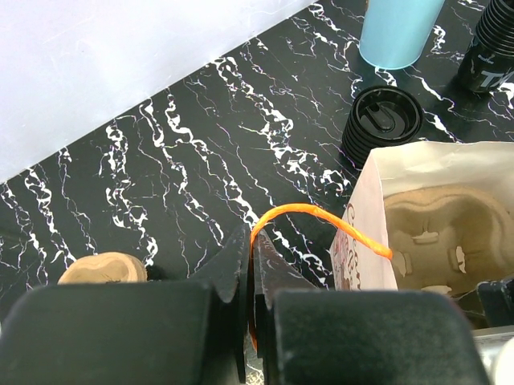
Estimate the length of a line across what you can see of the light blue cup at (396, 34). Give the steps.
Physical size ≈ 10.2 cm
Endpoints: (361, 34), (429, 34)
Apparent size = 429 - 361 = 68 px
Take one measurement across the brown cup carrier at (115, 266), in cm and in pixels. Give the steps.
Physical size ≈ 9.4 cm
Endpoints: (68, 268), (143, 266)
Apparent size = √((143 - 68)² + (268 - 266)²) = 75 px
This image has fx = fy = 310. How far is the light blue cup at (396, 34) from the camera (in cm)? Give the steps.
Depth = focal length · physical size / apparent size = 310 · 10.2 / 68 = 46.5 cm
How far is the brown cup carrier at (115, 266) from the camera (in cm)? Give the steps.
Depth = focal length · physical size / apparent size = 310 · 9.4 / 75 = 38.9 cm
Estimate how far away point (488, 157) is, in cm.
19.7
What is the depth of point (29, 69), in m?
0.43
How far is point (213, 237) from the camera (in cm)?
46.2
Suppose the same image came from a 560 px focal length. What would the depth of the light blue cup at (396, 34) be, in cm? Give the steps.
Depth = focal length · physical size / apparent size = 560 · 10.2 / 68 = 84.0 cm
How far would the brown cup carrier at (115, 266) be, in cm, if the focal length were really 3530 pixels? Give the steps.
Depth = focal length · physical size / apparent size = 3530 · 9.4 / 75 = 442.4 cm
